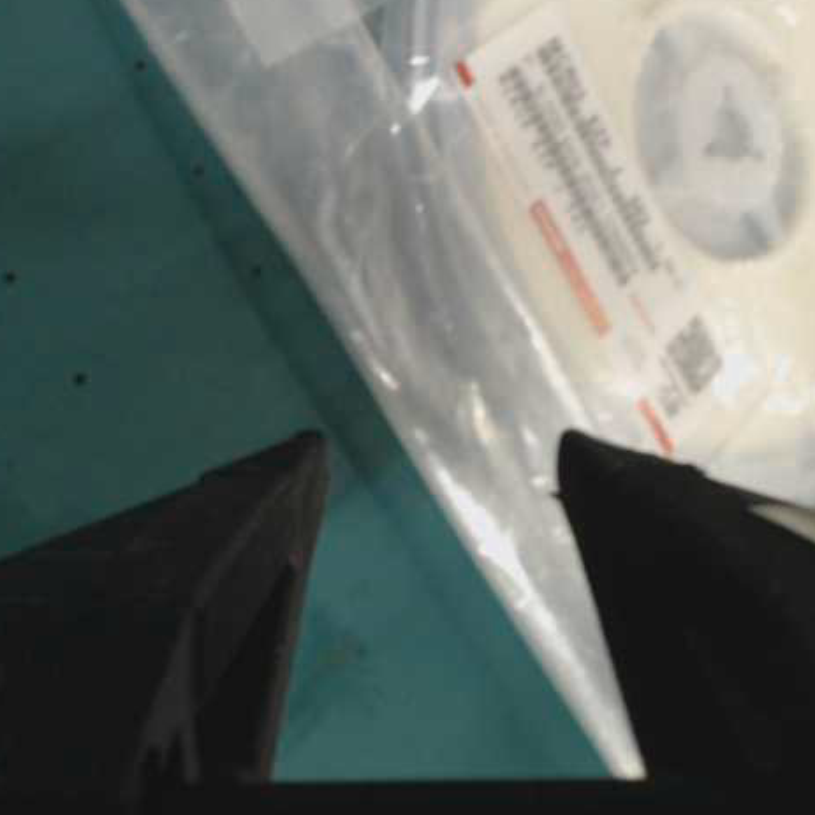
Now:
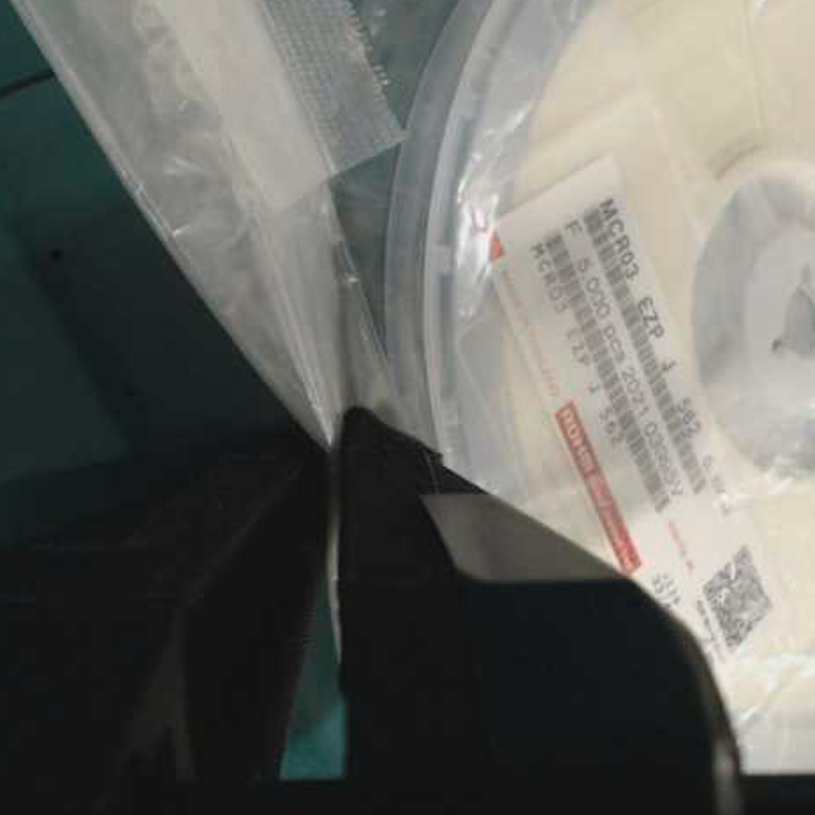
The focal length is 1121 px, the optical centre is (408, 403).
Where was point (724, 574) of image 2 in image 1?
[681, 337]
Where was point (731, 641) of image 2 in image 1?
[692, 390]
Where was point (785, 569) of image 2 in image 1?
[730, 333]
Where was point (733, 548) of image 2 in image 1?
[686, 316]
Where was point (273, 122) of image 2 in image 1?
out of view
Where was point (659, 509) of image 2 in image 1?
[622, 284]
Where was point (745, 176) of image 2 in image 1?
[665, 14]
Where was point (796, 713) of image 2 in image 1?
[750, 449]
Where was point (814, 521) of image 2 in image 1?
[750, 296]
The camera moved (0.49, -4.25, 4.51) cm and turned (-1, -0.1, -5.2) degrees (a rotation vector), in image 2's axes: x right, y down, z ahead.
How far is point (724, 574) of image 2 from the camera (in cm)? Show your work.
Match in image 1: (681, 337)
Lens distortion: small
With the camera's turn undone = (681, 337) rotated by (1, 0.1, 5.2) degrees = (689, 342)
Disparity in y = 342 - 574 = -232 px
Pixels from centre = 342 - 403 = -61 px
Depth = (focal length * move down - pixels from centre * move ahead) / disparity = (1121 * (-4.25) - (-61) * 4.51) / (-232) = (-4764.25 - (-275.11)) / (-232) = -4489.14 / (-232) = 19.3 cm
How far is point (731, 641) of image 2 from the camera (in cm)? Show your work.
Match in image 1: (692, 390)
Lens distortion: small
With the camera's turn undone = (692, 390) rotated by (1, 0.1, 5.2) degrees = (695, 396)
Disparity in y = 396 - 641 = -245 px
Pixels from centre = 396 - 403 = -7 px
Depth = (focal length * move down - pixels from centre * move ahead) / disparity = (1121 * (-4.25) - (-7) * 4.51) / (-245) = (-4764.25 - (-31.57)) / (-245) = -4732.68 / (-245) = 19.3 cm
